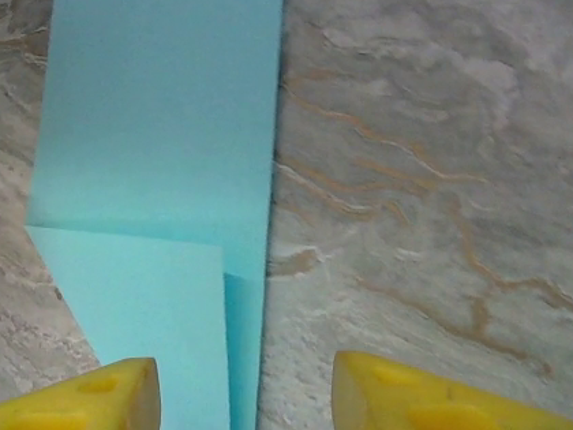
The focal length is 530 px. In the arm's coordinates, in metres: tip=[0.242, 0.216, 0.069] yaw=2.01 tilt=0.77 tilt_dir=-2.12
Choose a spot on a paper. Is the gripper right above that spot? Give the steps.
Paper: at (149, 212)
Where the gripper would land: (343, 344)
Offset right in the picture: about -0.062 m
Offset up in the picture: about 0.039 m
Picture right, in the arm's axes = (cos(yaw), sin(yaw)) = (cos(2.01), sin(2.01)) = (-0.425, 0.905)
Picture up, in the arm's axes = (-sin(yaw), cos(yaw)) = (-0.905, -0.425)
Move = offset right * picture right + offset up * picture up = -0.062 * (-0.425, 0.905) + 0.039 * (-0.905, -0.425) = (-0.009, -0.073) m
Goal = tip + move = (0.242, 0.216) + (-0.009, -0.073) = (0.233, 0.143) m
Length of the move = sqrt((-0.009)^2 + (-0.073)^2) = 0.074 m
Lined up (within 0.02 m)? 0.074 >= 0.02, so no
